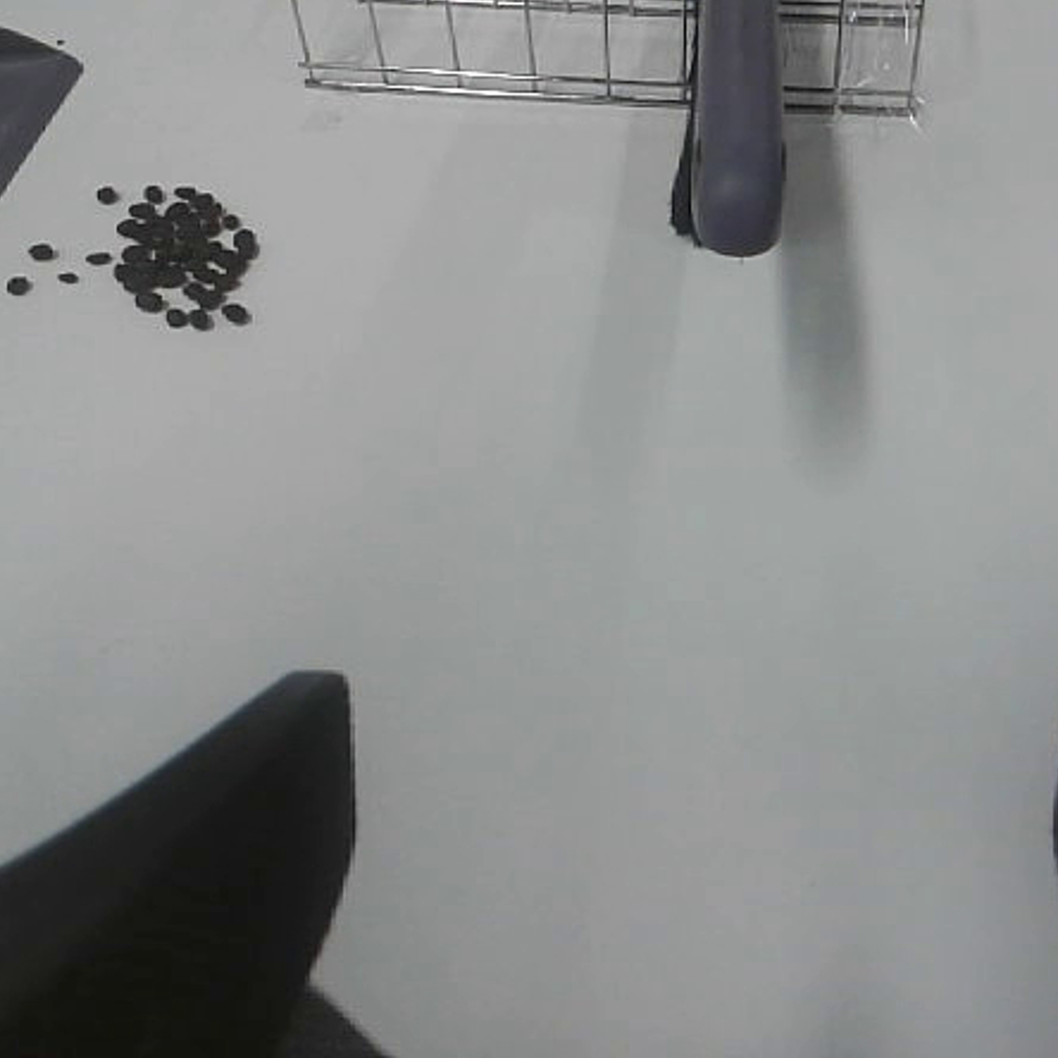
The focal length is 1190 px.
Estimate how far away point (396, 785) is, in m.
0.36
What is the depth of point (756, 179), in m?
0.34
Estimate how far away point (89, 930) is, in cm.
7.2
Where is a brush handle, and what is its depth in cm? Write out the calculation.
Location: (739, 82)
Edges: (696, 85), (780, 85)
Apparent span = 780 - 696 = 84 px
True span: about 2.5 cm
Distance = focal length * true span / apparent span = 1190 * 2.5 / 84 = 35.4 cm
